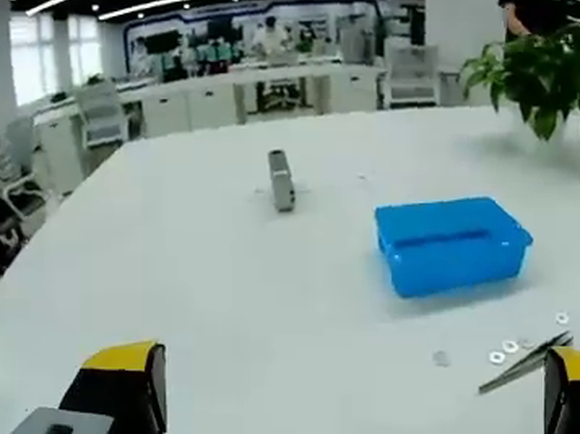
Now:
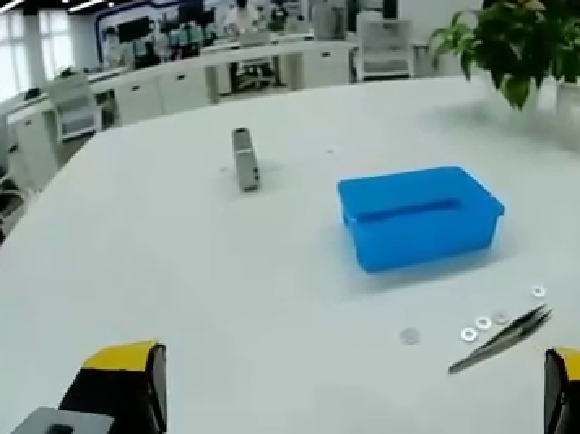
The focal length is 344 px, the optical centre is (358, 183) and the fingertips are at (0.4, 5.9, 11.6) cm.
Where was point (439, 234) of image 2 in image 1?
[470, 262]
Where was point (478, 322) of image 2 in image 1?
[505, 346]
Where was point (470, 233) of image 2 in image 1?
[499, 262]
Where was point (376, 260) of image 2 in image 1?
[409, 286]
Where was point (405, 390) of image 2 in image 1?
[431, 411]
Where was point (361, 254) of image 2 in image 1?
[396, 279]
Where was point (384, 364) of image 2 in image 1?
[411, 385]
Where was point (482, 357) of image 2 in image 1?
[509, 379]
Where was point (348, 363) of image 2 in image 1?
[380, 383]
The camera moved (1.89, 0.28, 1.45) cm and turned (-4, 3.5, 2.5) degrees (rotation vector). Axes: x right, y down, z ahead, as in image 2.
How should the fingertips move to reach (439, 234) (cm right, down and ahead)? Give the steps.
In image 1: (470, 262)
Lens distortion: too large to triangulate
Depth by eye ≈ 34.6 cm
Right of the camera ≈ 8.4 cm
Down from the camera ≈ 5.3 cm
Offset = (right, down, depth) − fingertips = (8.4, 5.3, 34.6) − (0.4, 5.9, 11.6) = (8.0, -0.6, 23.0) cm
Would closing now pinch that exact spot? no
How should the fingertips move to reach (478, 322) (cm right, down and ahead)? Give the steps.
In image 1: (505, 346)
Lens distortion: too large to triangulate
Depth by eye ≈ 28.1 cm
Right of the camera ≈ 10.9 cm
Down from the camera ≈ 12.6 cm
Offset = (right, down, depth) − fingertips = (10.9, 12.6, 28.1) − (0.4, 5.9, 11.6) = (10.5, 6.7, 16.5) cm
Would closing now pinch that exact spot? no
